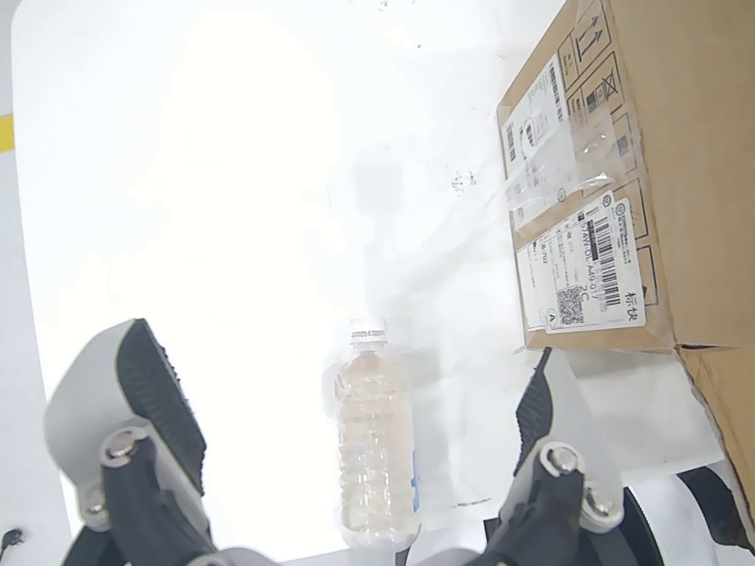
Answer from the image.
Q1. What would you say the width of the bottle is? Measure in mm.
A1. approximately 59mm

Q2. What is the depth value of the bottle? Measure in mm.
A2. approximately 283mm

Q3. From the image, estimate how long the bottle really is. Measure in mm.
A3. approximately 169mm

